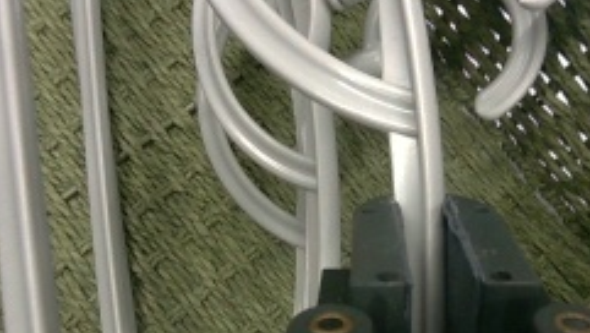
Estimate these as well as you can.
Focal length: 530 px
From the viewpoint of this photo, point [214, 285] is 232 millimetres away.
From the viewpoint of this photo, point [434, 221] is 90 millimetres away.
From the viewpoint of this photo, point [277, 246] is 235 millimetres away.
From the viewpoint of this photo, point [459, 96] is 246 millimetres away.
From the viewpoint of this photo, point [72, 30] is 264 millimetres away.
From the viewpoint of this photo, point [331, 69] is 93 millimetres away.
